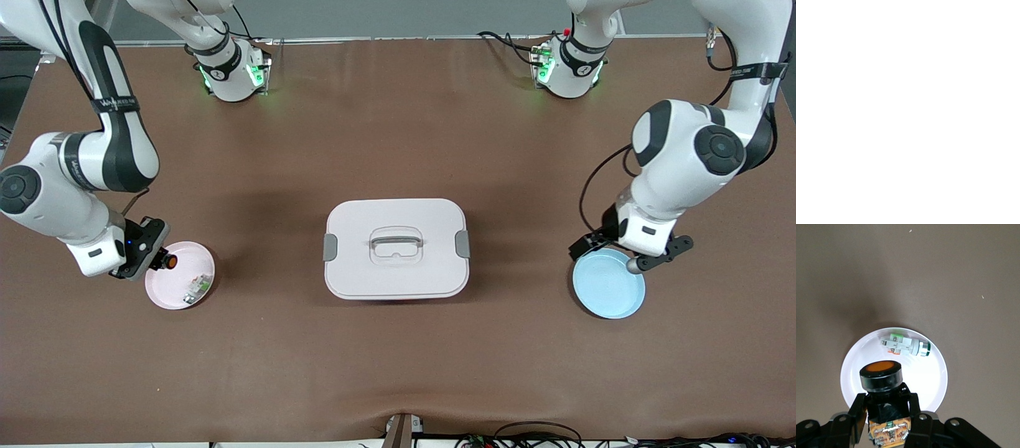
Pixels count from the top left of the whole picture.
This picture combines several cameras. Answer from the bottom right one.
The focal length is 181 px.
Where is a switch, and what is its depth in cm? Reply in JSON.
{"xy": [881, 375], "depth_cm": 14.2}
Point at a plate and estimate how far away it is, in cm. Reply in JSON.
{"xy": [932, 380], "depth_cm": 32.2}
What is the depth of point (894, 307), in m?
0.312
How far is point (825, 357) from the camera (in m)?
0.317
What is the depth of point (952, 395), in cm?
33.4
